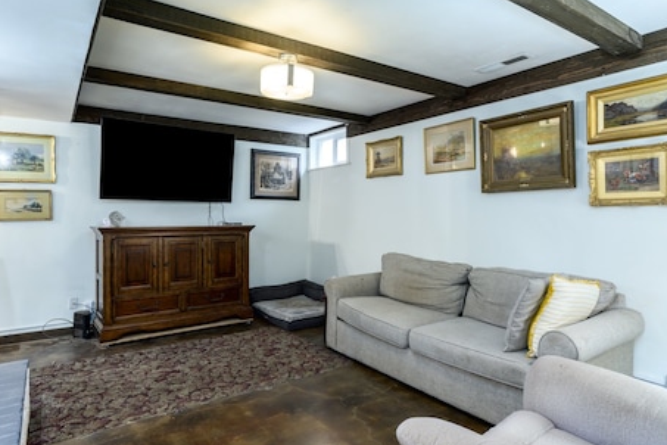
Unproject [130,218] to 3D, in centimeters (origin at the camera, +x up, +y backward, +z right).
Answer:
(4, -435, -224)

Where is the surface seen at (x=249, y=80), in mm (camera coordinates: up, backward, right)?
(1187, -3356, -708)

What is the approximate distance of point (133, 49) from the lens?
2675 mm

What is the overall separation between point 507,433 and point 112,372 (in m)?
2.82

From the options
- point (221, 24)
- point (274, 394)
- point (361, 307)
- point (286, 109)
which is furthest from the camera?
point (286, 109)

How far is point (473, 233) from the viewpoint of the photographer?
12.2 feet

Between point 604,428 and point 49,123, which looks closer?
point 604,428

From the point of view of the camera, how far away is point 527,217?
335cm

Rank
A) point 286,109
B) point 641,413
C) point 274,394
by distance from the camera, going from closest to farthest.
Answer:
point 641,413
point 274,394
point 286,109

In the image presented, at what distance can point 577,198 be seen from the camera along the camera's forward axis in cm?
306

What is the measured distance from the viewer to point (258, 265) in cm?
527

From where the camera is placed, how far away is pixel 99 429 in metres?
2.29

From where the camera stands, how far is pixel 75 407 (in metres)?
2.52

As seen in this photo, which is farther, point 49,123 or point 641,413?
point 49,123

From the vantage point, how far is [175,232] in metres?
4.07

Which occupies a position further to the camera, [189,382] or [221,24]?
[189,382]

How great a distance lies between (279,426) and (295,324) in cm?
193

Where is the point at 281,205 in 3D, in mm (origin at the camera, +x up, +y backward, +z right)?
(229, -5467, -707)

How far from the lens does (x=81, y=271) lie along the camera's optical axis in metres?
4.09

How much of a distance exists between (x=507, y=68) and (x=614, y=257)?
1.55m

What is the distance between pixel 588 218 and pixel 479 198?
33.9 inches

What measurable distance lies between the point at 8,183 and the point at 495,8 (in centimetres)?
428

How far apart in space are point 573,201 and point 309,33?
220 centimetres
